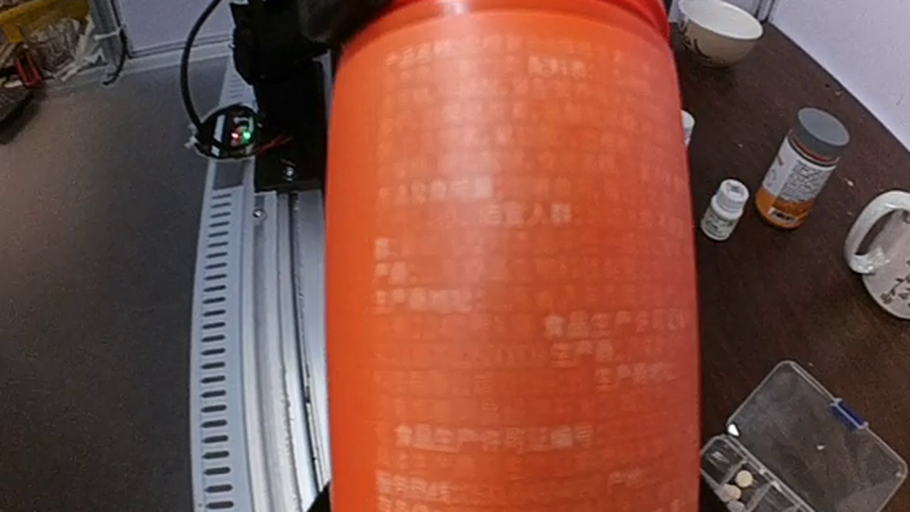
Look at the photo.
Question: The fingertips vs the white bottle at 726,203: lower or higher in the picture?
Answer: lower

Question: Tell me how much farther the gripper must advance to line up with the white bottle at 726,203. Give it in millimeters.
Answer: 323 mm

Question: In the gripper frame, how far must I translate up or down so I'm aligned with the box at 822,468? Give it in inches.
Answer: down by 7.8 in

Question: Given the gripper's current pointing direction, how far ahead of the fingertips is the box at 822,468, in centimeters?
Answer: 12.6 cm

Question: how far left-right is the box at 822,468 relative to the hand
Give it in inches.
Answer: right by 8.0 in

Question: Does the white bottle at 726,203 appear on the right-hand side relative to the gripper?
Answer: yep

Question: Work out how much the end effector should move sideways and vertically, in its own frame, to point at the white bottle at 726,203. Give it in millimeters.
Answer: right by 173 mm, then down by 93 mm

